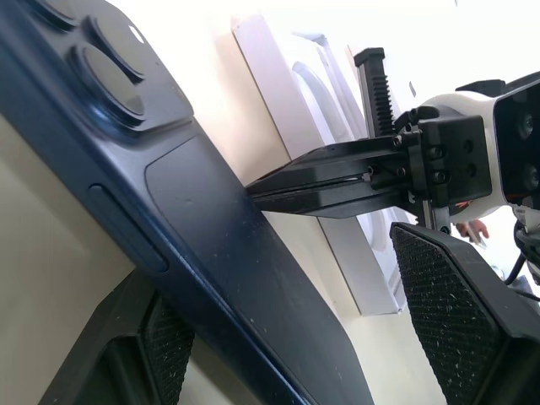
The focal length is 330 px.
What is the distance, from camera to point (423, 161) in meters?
0.131

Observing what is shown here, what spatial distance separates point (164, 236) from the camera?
0.062m

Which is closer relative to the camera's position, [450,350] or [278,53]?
[450,350]

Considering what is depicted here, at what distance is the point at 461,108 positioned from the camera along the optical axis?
13.8cm

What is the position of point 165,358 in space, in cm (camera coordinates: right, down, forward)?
(-2.2, 3.2, 6.8)

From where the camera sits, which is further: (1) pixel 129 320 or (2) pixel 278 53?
(2) pixel 278 53

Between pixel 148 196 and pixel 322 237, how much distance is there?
5.54 inches

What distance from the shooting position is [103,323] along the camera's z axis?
2.41 inches

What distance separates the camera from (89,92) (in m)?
0.061

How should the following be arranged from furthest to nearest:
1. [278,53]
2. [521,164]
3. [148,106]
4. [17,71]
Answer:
1. [278,53]
2. [521,164]
3. [148,106]
4. [17,71]

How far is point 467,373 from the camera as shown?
6.4 cm

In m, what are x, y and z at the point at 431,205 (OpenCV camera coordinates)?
(0.067, 0.000, 0.137)

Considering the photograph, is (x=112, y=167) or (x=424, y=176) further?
(x=424, y=176)

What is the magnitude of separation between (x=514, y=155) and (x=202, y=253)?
0.118 metres

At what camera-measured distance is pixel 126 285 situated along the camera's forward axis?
0.231ft

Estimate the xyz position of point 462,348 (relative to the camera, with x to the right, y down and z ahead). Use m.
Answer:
(0.038, 0.028, 0.065)

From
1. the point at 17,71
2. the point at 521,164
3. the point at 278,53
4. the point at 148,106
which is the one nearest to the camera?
the point at 17,71

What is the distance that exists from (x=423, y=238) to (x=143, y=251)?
0.066 metres

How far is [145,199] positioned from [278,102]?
0.144 metres

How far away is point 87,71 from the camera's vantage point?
60 mm

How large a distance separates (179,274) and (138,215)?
13mm

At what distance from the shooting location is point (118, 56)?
73 mm
